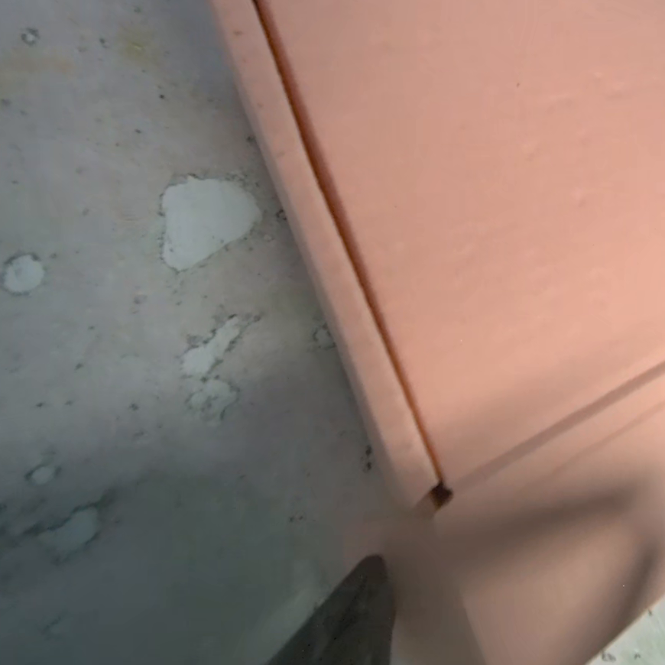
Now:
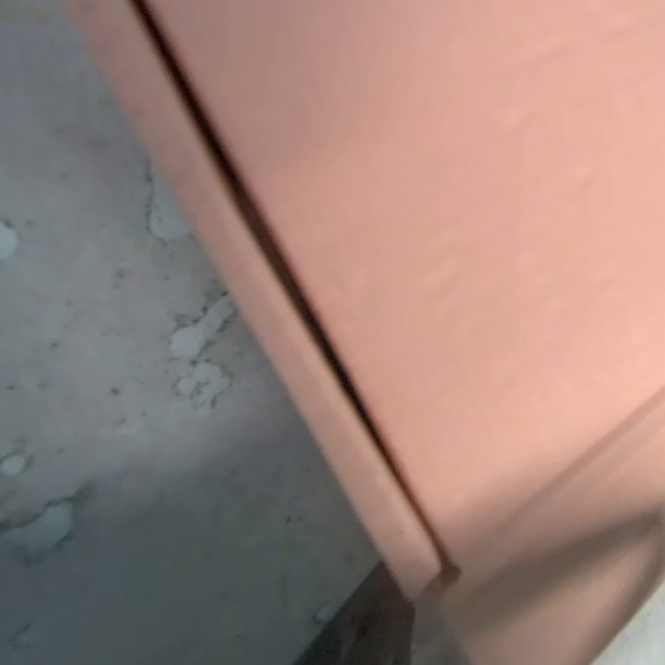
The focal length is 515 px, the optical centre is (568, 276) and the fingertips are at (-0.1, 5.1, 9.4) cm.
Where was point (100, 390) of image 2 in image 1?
[120, 405]
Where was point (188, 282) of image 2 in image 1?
[198, 307]
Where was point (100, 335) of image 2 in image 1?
[119, 357]
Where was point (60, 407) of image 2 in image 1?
[84, 421]
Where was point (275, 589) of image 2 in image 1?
[279, 584]
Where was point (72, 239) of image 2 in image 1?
[94, 270]
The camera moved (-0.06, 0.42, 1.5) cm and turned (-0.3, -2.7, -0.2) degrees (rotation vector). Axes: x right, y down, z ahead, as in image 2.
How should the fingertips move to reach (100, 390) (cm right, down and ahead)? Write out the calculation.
Match in image 1: (120, 405)
Lens distortion: small
With the camera's turn undone = (120, 405) rotated by (0.3, 2.7, 0.2) degrees = (161, 396)
Parallax in x = 161 - 100 = 61 px
Pixels from centre = 161 - 568 = -407 px
Depth = (focal length * move right - pixels from centre * move ahead) / parallax = (515 * (-0.06) - (-407) * 1.5) / 61 = (-30.9 - (-610.5)) / 61 = 579.6 / 61 = 9.5 cm
Right of the camera: about -8.6 cm
Down from the camera: about 1.9 cm
From the fingertips = (right, down, depth) - fingertips = (-8.6, 1.9, 9.5) - (-0.1, 5.1, 9.4) = (-8.5, -3.2, 0.1) cm
Is that point where the fingertips would close? no
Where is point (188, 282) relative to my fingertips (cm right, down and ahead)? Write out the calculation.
Match in image 1: (198, 307)
Lens distortion: small
With the camera's turn undone = (198, 307) rotated by (0.3, 2.7, 0.2) degrees = (234, 302)
Parallax in x = 234 - 188 = 46 px
Pixels from centre = 234 - 568 = -334 px
Depth = (focal length * move right - pixels from centre * move ahead) / parallax = (515 * (-0.06) - (-334) * 1.5) / 46 = (-30.9 - (-501)) / 46 = 470.1 / 46 = 10.2 cm
Right of the camera = (x - centre x) * depth / focal length = (188 - 568) * 10.2 / 515 = -7.5 cm
Down from the camera = (y - centre y) * depth / focal length = (282 - 276) * 10.2 / 515 = 0.1 cm
From the fingertips = (right, down, depth) - fingertips = (-7.5, 0.1, 10.2) - (-0.1, 5.1, 9.4) = (-7.4, -5.0, 0.8) cm
Is that point where the fingertips would close? no
